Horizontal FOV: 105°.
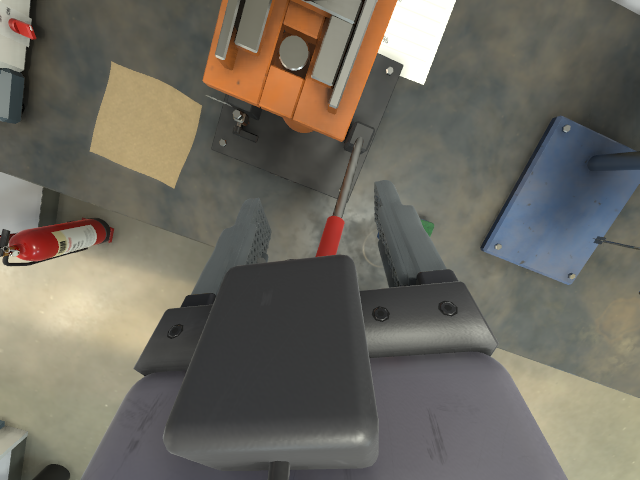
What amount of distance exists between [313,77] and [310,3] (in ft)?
0.196

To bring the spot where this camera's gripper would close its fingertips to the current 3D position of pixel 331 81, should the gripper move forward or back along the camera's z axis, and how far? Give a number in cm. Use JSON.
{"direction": "forward", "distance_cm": 7.9}

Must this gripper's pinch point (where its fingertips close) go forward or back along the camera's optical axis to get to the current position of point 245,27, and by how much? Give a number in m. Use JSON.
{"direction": "forward", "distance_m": 0.068}

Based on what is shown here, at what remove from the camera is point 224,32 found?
0.223 meters

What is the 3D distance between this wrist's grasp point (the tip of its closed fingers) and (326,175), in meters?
0.334

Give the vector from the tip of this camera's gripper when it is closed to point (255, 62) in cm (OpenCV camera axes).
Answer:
(-6.5, -16.2, 9.3)

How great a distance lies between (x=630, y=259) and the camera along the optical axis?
1.753 feet

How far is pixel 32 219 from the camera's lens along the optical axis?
1.278 meters

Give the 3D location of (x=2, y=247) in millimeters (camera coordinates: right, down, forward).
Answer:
(-1262, 30, 972)

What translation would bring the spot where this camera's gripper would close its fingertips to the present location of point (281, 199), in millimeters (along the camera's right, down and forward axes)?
(-77, -62, 339)

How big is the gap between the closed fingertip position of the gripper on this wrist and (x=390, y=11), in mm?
233

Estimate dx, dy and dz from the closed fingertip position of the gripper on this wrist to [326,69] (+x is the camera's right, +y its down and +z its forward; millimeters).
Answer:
(7, -143, 77)

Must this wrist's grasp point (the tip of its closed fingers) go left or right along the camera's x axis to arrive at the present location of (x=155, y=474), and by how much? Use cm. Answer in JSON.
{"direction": "left", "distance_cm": 3.2}

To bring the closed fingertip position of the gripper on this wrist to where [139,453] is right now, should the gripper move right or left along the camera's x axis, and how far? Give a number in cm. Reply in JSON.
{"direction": "left", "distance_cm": 3.7}

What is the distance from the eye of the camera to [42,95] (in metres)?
0.447

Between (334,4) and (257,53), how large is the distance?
8.2cm

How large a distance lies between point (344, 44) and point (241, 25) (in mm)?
96

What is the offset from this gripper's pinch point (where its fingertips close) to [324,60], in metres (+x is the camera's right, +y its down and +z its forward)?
(0.005, -0.150, 0.075)

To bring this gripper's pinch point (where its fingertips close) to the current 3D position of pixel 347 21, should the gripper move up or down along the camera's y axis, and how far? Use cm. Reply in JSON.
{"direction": "up", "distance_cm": 18.2}

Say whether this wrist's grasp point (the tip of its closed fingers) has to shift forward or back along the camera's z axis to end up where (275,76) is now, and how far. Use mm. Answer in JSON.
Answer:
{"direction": "forward", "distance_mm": 96}
